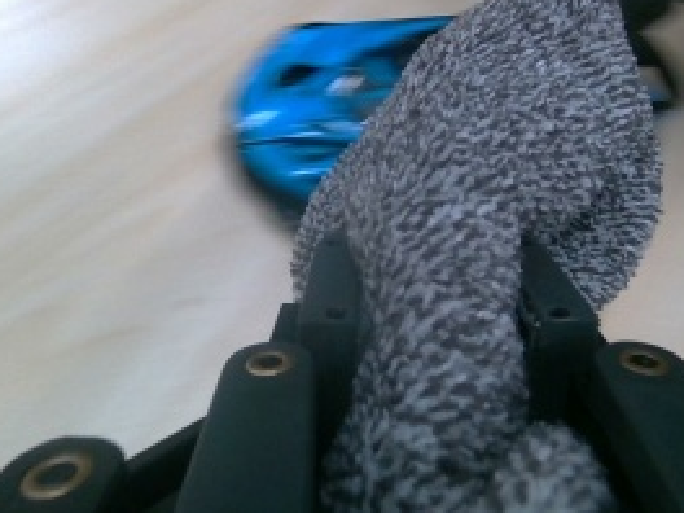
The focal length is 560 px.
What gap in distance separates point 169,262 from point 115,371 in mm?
33

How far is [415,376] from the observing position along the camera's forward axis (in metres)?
0.065

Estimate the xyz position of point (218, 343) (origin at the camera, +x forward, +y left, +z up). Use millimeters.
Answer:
(153, 33, -23)

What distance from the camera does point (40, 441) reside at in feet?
0.448

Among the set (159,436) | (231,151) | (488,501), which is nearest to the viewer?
(488,501)

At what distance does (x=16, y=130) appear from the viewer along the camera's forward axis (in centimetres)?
17.7

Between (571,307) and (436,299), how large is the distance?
1.9 centimetres

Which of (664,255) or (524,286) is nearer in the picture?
(524,286)

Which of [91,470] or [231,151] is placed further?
[231,151]

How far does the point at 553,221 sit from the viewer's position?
3.42 inches

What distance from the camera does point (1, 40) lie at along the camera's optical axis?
19.3 cm

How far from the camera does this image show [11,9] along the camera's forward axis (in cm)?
20.0

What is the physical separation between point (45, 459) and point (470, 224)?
0.056 metres

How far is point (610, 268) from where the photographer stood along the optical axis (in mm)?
97

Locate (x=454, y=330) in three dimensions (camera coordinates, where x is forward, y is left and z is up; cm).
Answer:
(6.6, -1.3, -0.9)

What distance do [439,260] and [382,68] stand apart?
0.121 meters

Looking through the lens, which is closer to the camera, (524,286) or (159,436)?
(524,286)

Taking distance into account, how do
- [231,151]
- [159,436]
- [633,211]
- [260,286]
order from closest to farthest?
[633,211], [159,436], [260,286], [231,151]

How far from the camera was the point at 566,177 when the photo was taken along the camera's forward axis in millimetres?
84

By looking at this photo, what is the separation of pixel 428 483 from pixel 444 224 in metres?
0.032

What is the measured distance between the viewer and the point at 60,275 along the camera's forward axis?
157 millimetres

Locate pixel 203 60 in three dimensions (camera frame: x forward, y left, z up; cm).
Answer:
(20.1, 4.9, 7.0)

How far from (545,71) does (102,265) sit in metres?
0.127
